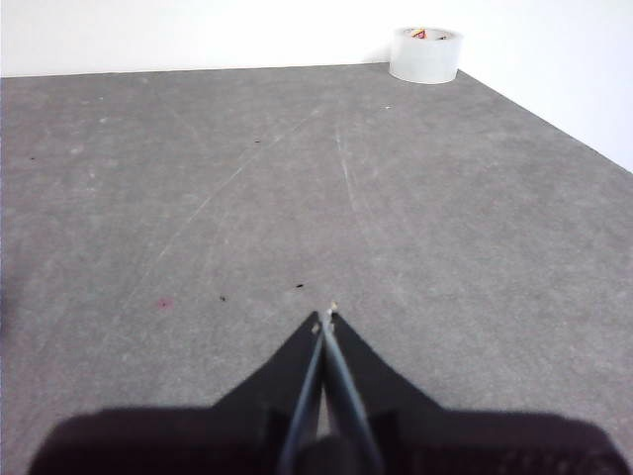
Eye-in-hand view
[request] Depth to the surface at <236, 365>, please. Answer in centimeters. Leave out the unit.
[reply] 25.4
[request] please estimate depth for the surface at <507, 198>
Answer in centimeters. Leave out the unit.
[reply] 42.0
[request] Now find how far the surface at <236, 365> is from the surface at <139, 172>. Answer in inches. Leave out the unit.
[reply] 10.1
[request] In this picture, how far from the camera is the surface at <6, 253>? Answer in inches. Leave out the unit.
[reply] 12.8
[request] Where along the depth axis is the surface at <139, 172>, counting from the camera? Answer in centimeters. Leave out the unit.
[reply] 43.0
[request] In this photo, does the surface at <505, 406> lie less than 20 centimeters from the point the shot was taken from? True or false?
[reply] False
